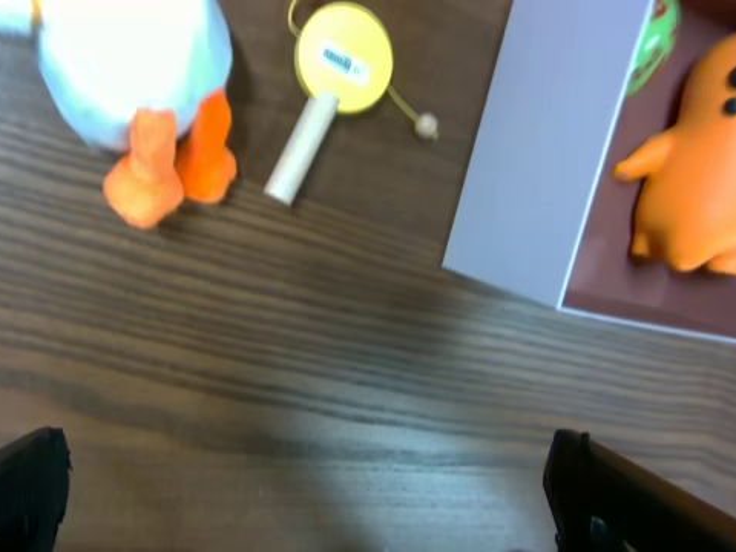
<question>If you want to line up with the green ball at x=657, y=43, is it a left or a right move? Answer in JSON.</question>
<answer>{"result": "right"}</answer>
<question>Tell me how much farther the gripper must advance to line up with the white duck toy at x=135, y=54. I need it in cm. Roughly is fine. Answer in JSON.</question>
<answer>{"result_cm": 10}</answer>
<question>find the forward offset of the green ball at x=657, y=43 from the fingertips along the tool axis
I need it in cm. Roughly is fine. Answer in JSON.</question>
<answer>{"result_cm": 19}</answer>
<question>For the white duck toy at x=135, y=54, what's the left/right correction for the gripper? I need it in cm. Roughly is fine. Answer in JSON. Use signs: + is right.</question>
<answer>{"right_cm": -6}</answer>
